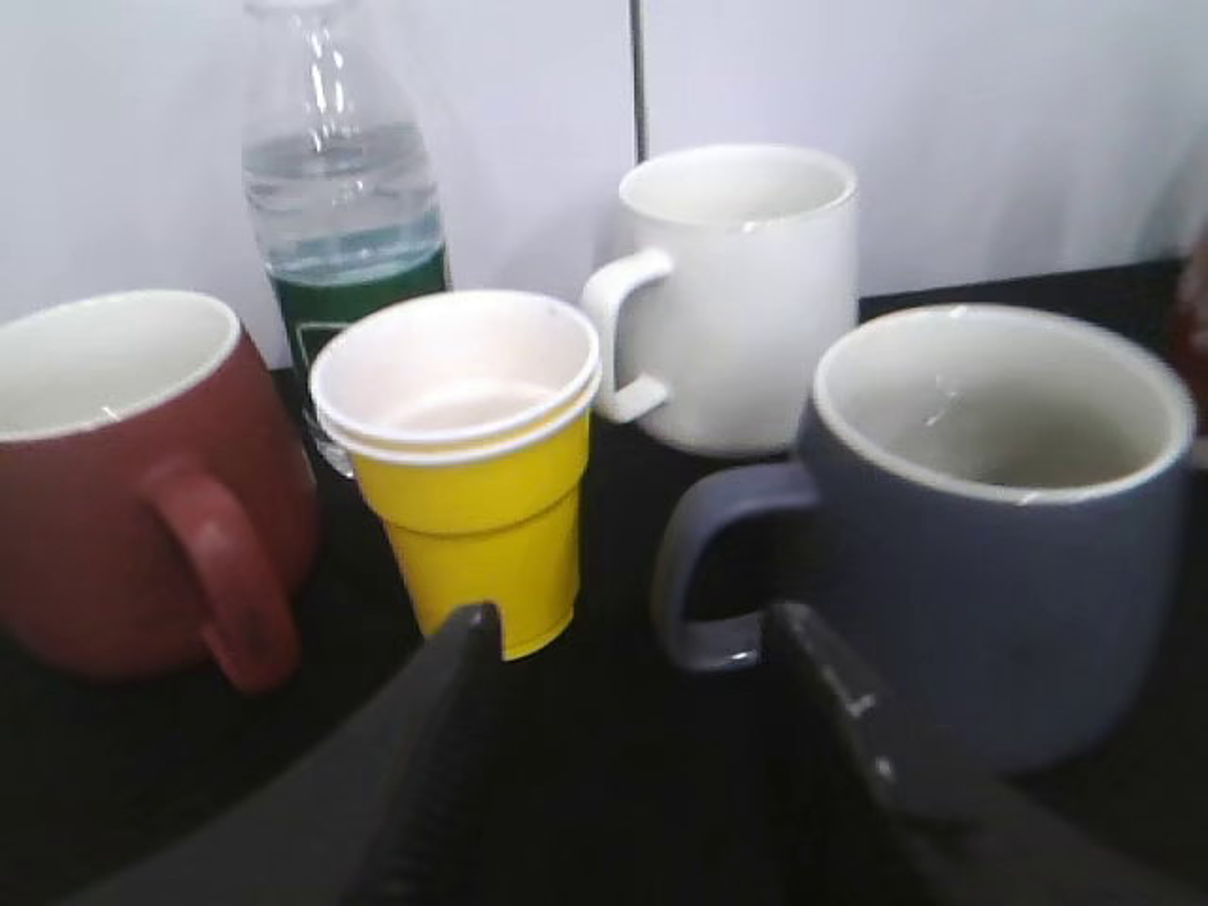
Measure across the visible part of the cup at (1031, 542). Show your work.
Physical size ≈ 8.8 cm
Edges: (784, 463), (1169, 587)
Size in pixels = sqrt((1169 - 784)^2 + (587 - 463)^2) = 404 px
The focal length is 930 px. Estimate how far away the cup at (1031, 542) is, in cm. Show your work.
Distance from the camera = focal length * physical size / size in pixels = 930 * 8.8 / 404 = 20.3 cm
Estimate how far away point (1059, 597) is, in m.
0.194
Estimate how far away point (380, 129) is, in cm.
29.3
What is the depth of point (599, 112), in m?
0.375
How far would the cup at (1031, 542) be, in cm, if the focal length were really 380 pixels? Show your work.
Distance from the camera = focal length * physical size / size in pixels = 380 * 8.8 / 404 = 8.3 cm
